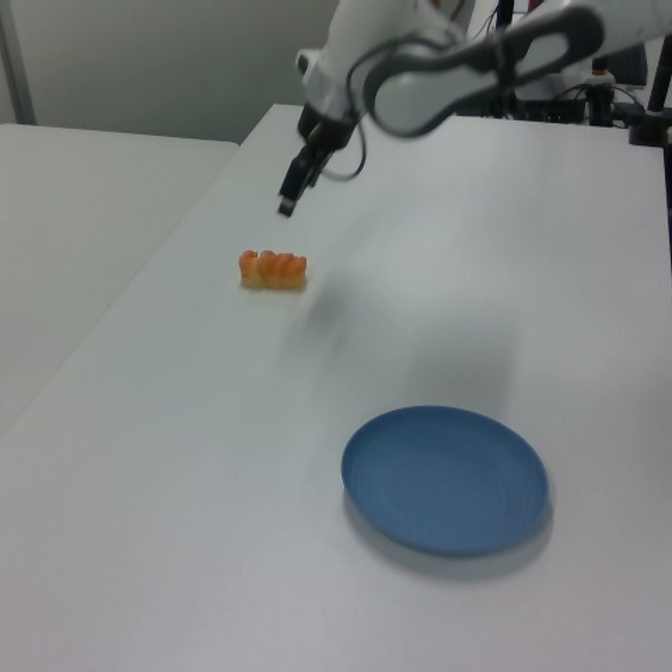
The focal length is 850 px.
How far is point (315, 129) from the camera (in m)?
1.13
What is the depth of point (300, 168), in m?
1.14
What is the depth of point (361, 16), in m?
1.01
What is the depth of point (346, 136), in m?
1.14
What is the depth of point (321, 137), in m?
1.14
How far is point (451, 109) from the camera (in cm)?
95.7
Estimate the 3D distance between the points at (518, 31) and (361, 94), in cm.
22.9
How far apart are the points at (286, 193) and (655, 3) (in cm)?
48.9
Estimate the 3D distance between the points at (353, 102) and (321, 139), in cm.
7.1
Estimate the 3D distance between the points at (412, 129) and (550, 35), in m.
0.17
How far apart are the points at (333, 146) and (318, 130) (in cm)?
3.2
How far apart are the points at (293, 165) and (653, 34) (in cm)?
44.4
